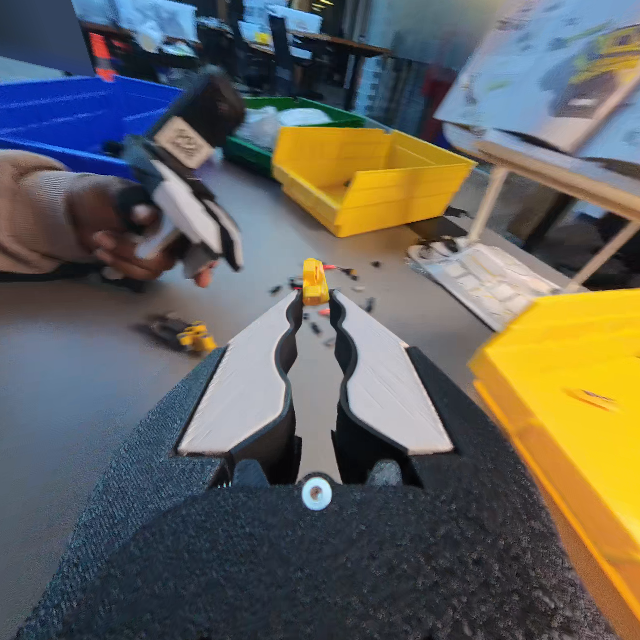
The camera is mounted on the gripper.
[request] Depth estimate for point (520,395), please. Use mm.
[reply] 198 millimetres.
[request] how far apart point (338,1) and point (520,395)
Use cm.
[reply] 755.1 centimetres.
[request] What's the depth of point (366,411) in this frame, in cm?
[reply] 7.2 centimetres.
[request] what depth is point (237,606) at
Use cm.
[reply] 3.9 centimetres.
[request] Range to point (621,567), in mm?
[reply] 149 millimetres.
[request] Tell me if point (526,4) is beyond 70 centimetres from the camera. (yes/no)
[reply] No.
